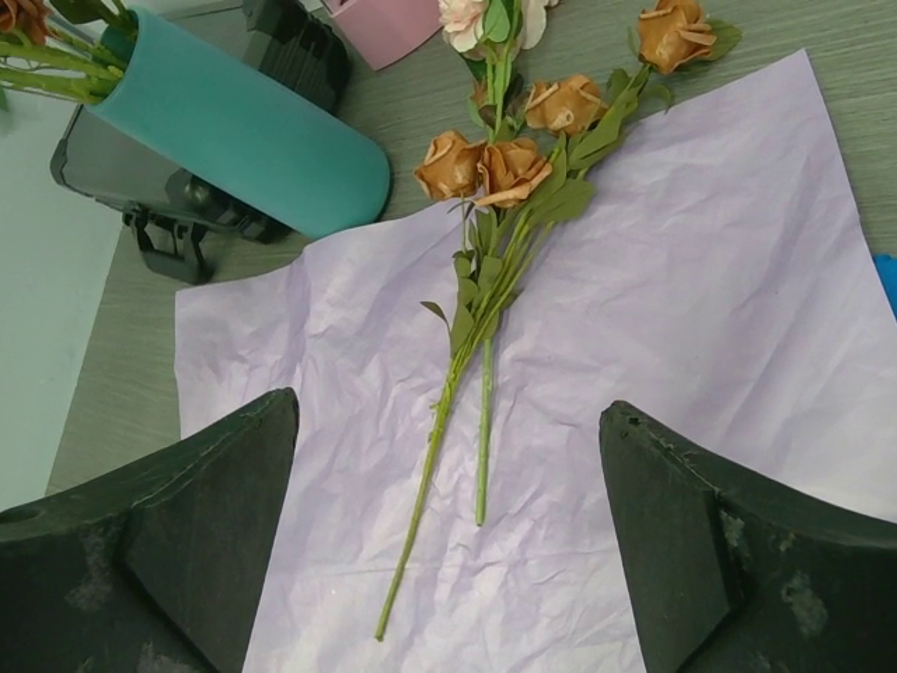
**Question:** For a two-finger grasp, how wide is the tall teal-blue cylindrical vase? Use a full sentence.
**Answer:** A gripper closing on the tall teal-blue cylindrical vase needs an opening of about 86 millimetres.

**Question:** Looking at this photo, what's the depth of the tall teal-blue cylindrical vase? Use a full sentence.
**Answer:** The tall teal-blue cylindrical vase sits 393 millimetres from the camera.

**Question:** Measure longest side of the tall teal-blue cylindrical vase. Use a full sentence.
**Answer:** The longest visible dimension of the tall teal-blue cylindrical vase is 204 millimetres.

